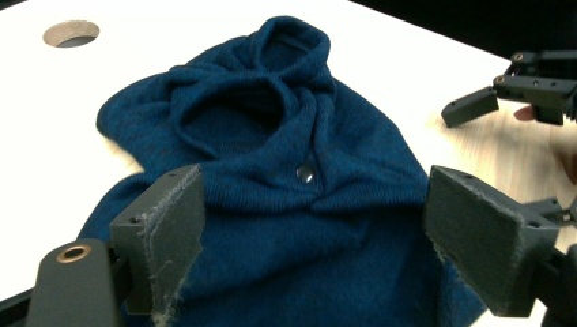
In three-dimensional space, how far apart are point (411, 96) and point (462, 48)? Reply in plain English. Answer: From point (411, 96) to point (462, 48) it is 119 millimetres.
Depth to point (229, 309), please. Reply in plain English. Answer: The photo places point (229, 309) at a depth of 155 millimetres.
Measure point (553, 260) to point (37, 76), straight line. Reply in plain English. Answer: distance from point (553, 260) to point (37, 76) is roughly 345 millimetres
